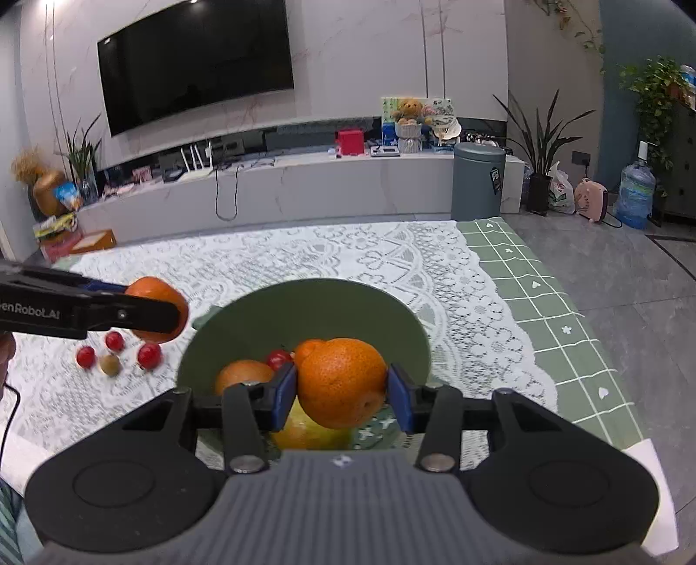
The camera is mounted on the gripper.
I need to know which is nearer the camera, the surface at (553, 171) or the grey bin.
Answer:
the grey bin
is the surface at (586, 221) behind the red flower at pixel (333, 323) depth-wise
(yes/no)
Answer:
not found
Give the depth of the surface at (576, 433) relative to the camera.
Answer:
about 0.2 ft
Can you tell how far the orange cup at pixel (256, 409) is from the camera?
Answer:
orange cup not found
From where this photo was taken, how far away is the dark screen at pixel (196, 61)?
Answer:
about 4.3 ft
